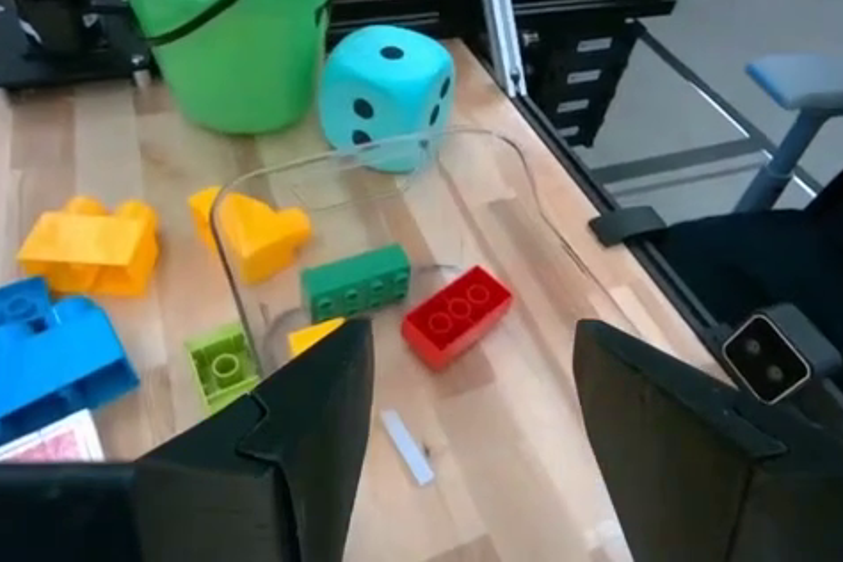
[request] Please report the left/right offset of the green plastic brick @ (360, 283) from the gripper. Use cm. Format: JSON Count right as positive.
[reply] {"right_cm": -5.1}
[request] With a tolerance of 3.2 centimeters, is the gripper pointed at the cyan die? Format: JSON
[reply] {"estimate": false}
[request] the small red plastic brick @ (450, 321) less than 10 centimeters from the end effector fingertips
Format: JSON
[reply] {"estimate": false}
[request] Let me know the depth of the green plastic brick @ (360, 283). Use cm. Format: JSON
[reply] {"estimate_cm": 33.6}
